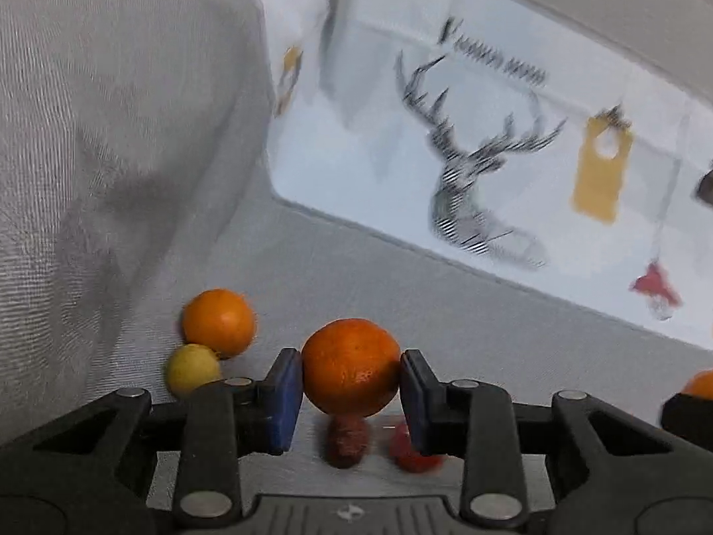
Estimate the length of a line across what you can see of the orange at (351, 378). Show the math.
Actual span ≈ 3.1 cm
Edge pixels: (351, 319), (351, 414)
Span in the image = 414 - 319 = 95 px
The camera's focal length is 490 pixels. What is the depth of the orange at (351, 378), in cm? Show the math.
Distance from the camera = focal length × actual span / span in the image = 490 × 3.1 / 95 = 16.0 cm
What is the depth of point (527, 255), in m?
0.452
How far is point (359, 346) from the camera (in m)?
0.154
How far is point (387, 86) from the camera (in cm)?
47.8
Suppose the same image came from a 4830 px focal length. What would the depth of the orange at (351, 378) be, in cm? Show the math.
Distance from the camera = focal length × actual span / span in the image = 4830 × 3.1 / 95 = 157.6 cm
